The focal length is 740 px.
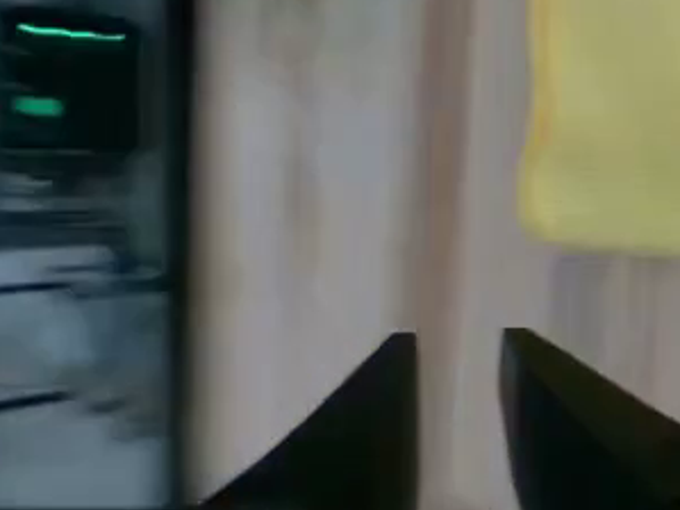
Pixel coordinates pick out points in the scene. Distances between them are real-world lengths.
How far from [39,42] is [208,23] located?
2187mm

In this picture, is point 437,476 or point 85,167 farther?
point 85,167

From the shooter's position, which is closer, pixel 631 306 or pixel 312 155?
pixel 631 306

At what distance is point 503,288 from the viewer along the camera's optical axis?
0.804 feet

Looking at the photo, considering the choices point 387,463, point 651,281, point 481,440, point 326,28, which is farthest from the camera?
point 326,28

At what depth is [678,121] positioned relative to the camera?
0.617 ft

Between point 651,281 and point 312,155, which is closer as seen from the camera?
point 651,281

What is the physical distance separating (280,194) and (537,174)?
0.161 meters

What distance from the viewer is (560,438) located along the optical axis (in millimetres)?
76

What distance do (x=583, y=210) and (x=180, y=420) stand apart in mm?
341

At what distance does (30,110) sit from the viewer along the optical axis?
238.2 centimetres

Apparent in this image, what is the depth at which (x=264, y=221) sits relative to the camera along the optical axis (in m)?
0.376

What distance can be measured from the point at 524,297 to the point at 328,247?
114 millimetres

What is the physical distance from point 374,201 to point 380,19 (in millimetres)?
72

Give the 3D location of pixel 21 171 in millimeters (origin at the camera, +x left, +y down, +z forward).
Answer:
(1030, -271, 2445)

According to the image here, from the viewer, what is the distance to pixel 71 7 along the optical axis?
2486mm

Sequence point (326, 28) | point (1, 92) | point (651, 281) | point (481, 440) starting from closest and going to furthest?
point (651, 281) < point (481, 440) < point (326, 28) < point (1, 92)

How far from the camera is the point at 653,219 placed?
197 millimetres

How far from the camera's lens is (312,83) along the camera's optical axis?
13.04 inches

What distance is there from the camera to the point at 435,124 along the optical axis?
10.50 inches

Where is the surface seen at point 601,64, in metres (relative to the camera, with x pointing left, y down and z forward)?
(-0.076, -0.055, 0.207)

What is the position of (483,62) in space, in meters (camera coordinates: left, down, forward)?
(-0.049, -0.065, 0.245)

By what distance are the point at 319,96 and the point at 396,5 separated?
63 mm
